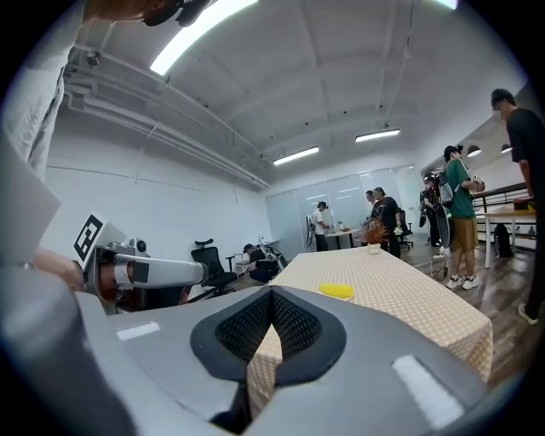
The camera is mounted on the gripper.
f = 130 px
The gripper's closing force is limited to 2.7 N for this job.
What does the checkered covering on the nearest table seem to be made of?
It seems to be made of cloth or a thin, flexible plastic sheet.

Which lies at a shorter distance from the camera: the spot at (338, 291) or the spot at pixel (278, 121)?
The spot at (338, 291).

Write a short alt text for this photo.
A wide-angle view past a gripper's dark jaws toward a yellow item on a checkered tablecloth, with a white-walled workspace behind.

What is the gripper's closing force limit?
2.7 N

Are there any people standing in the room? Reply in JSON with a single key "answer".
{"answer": "yes"}

